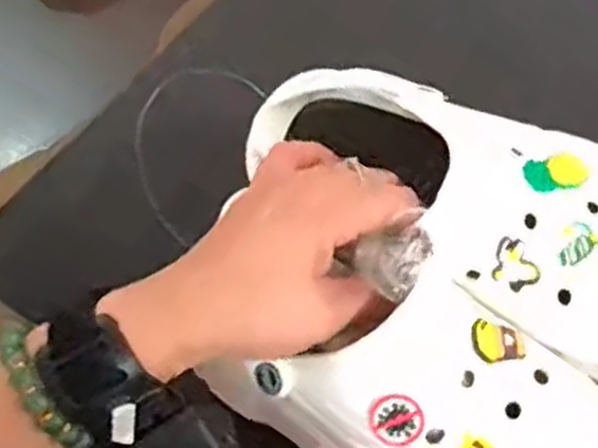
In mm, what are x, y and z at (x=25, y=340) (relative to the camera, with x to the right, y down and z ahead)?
(-111, 49, 348)

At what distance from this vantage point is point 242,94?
0.50m

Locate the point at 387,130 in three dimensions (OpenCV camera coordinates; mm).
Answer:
(52, -53, 469)

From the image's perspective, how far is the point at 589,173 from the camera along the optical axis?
1.250ft

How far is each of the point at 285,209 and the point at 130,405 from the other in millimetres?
106

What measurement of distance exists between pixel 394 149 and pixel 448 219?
112mm

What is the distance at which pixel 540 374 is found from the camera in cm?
36.2

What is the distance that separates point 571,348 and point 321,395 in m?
0.12

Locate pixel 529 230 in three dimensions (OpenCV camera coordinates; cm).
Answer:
(10.6, 0.3, 37.1)

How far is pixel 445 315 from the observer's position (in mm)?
358

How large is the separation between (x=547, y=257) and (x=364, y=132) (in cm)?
14.2

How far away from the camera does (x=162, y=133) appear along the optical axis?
49.3 centimetres

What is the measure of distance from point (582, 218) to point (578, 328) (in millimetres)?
51

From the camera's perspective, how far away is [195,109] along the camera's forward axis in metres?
0.49

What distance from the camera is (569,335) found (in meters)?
0.37

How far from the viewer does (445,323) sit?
1.171 feet

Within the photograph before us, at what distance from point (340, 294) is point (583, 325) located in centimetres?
11.4

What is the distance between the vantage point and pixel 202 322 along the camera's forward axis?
34.8 centimetres
